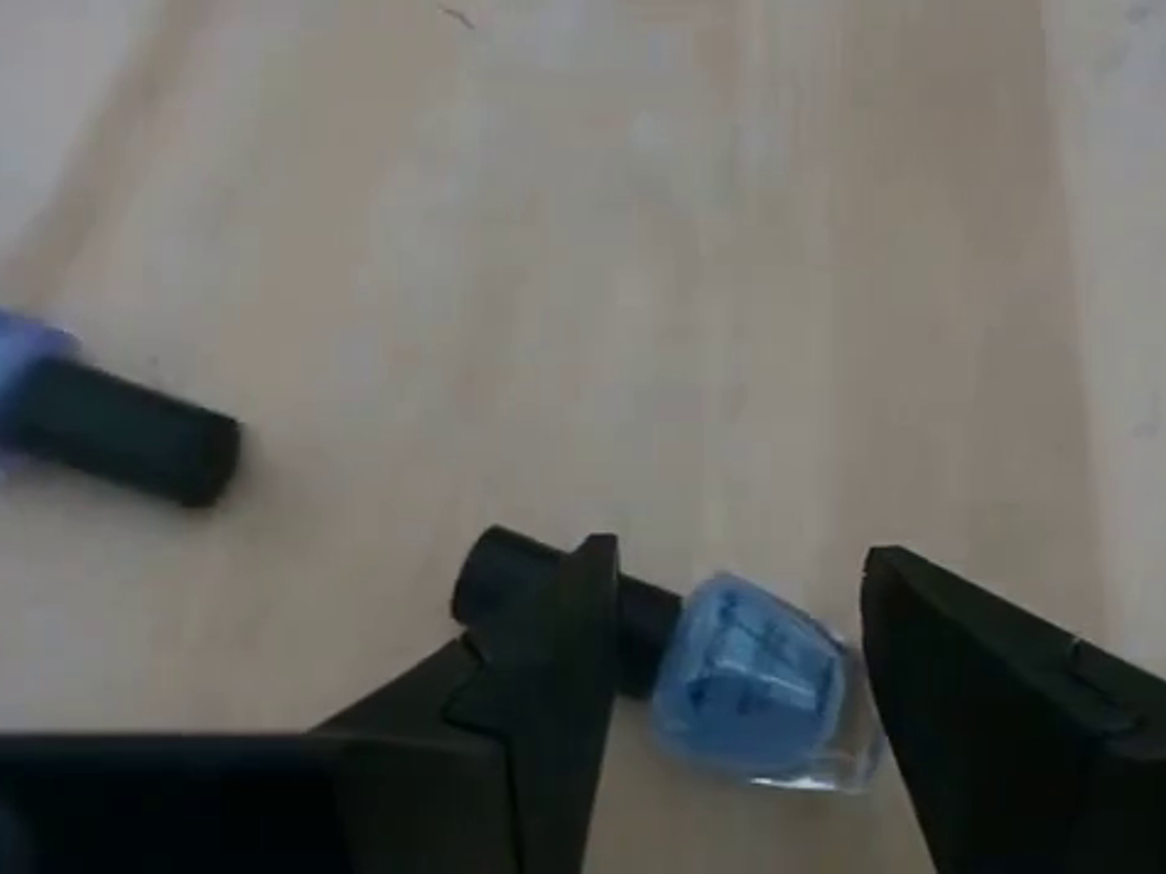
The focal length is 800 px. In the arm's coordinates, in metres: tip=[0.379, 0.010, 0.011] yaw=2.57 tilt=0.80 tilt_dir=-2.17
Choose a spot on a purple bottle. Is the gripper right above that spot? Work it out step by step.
Purple bottle: at (15, 408)
Going straight down, the gripper lands at: (732, 573)
Gap right in the picture ~ -0.106 m
Gap up in the picture ~ 0.024 m
Picture right, in the arm's axes = (cos(yaw), sin(yaw)) = (cos(2.57), sin(2.57)) = (-0.841, 0.541)
Picture up, in the arm's axes = (-sin(yaw), cos(yaw)) = (-0.541, -0.841)
Move = gap right * picture right + gap up * picture up = -0.106 * (-0.841, 0.541) + 0.024 * (-0.541, -0.841) = (0.076, -0.078) m
Target = tip + move = (0.379, 0.010) + (0.076, -0.078) = (0.455, -0.068) m
Distance to move = sqrt(0.076**2 + (-0.078)**2) = 0.109 m
Lined up (within 0.02 m)? 0.109 >= 0.02, so no
